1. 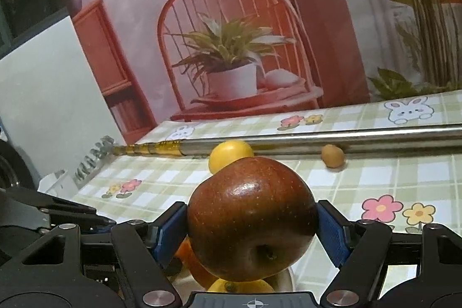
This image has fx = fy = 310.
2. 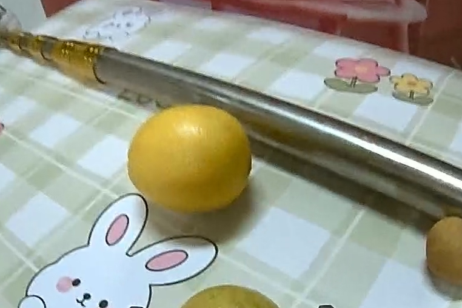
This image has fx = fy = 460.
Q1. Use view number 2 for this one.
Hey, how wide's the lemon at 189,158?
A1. Close to 61 mm.

